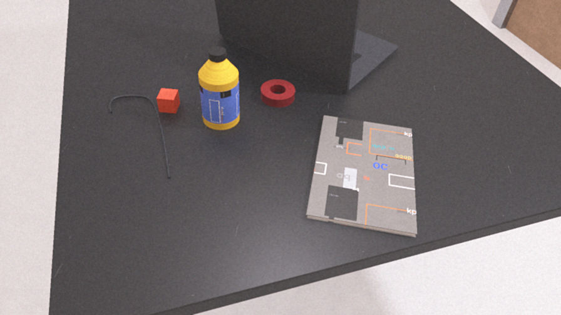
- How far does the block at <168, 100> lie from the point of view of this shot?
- About 803 mm
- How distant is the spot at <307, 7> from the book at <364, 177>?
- About 338 mm
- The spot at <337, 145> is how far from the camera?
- About 767 mm
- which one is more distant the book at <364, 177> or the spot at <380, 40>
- The spot at <380, 40>
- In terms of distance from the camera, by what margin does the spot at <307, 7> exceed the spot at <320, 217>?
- About 151 mm
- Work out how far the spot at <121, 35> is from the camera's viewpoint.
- About 1016 mm
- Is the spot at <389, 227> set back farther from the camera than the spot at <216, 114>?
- No
